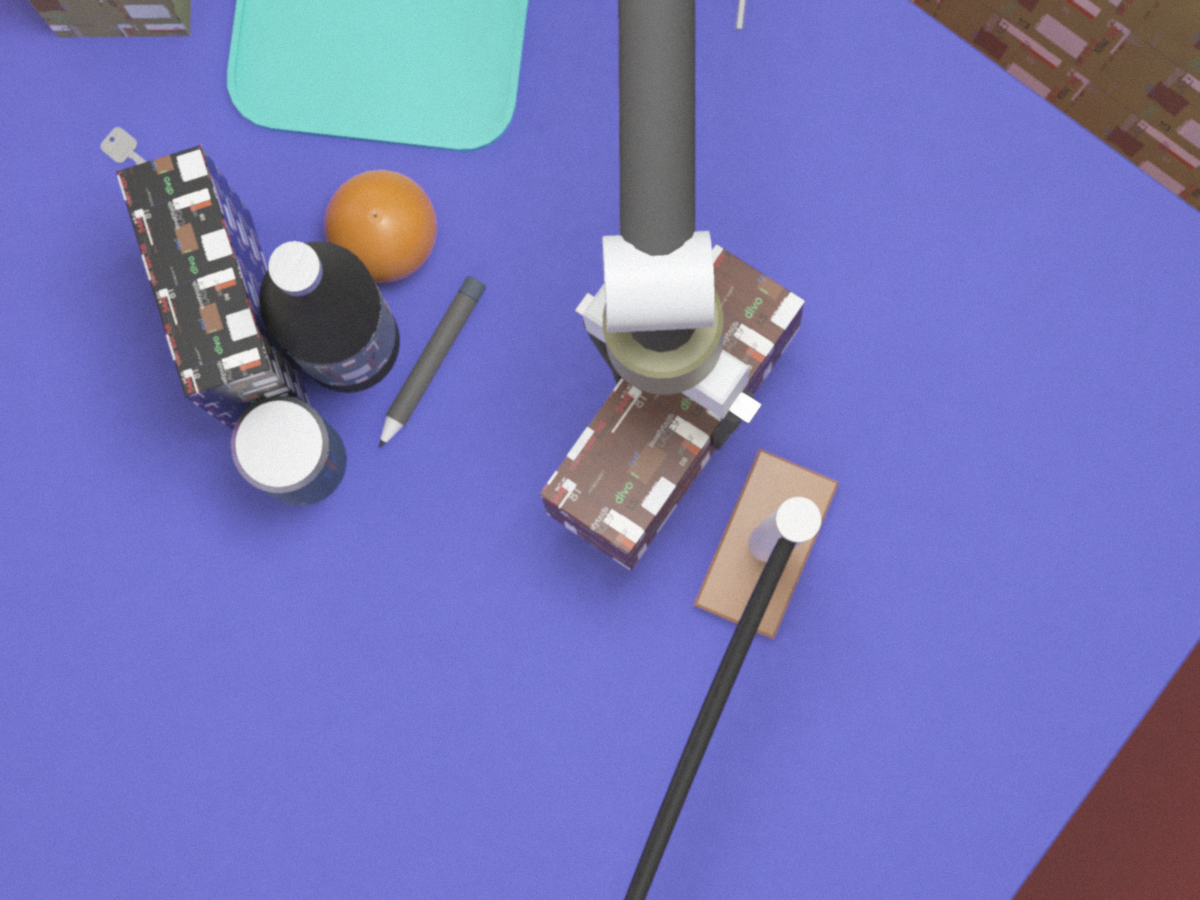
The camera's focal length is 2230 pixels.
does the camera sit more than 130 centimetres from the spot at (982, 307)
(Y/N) Y
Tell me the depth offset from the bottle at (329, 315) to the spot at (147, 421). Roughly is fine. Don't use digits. twenty-two centimetres
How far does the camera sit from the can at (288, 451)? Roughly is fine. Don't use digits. one hundred fifty centimetres
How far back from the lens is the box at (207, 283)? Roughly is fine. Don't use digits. one hundred forty-two centimetres
